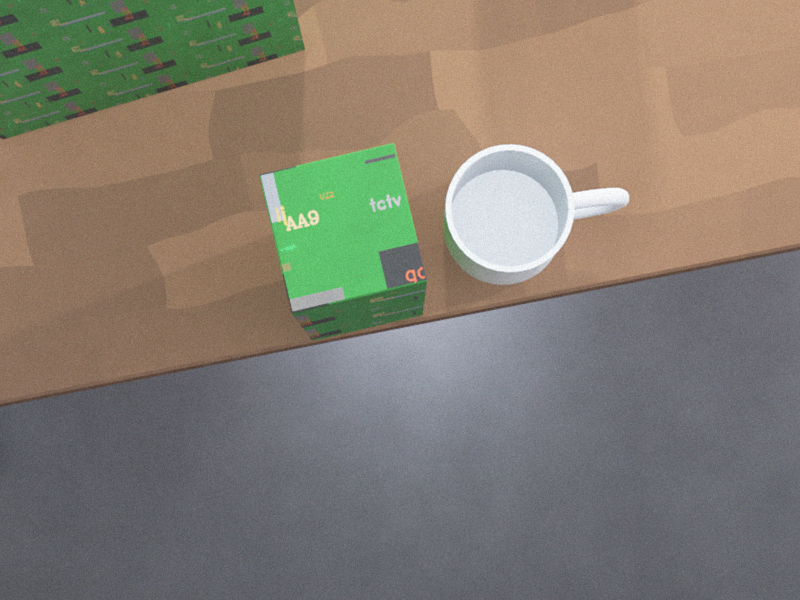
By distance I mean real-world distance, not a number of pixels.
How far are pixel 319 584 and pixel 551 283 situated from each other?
2.723 ft

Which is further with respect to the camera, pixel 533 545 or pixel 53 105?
pixel 533 545

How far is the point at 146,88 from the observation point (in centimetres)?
110.0

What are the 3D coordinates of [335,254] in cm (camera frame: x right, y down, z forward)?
(-3.2, -2.3, 90.0)

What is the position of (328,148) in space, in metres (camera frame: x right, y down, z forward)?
(-0.044, -0.094, 1.119)

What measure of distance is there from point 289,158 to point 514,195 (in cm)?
14.1

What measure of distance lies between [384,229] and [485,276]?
191 millimetres

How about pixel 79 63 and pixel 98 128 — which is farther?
pixel 98 128

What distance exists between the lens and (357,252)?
2.953ft

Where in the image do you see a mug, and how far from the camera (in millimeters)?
[515, 213], 1111 millimeters

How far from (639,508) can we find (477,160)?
900 mm

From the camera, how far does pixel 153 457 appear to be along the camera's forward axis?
1.875m

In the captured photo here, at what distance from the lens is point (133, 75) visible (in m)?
1.060

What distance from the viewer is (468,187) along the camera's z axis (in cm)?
111.2

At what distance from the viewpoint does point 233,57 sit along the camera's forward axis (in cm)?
108.8

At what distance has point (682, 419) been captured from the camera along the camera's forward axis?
1.877 meters

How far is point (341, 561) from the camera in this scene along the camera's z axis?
186.5 centimetres
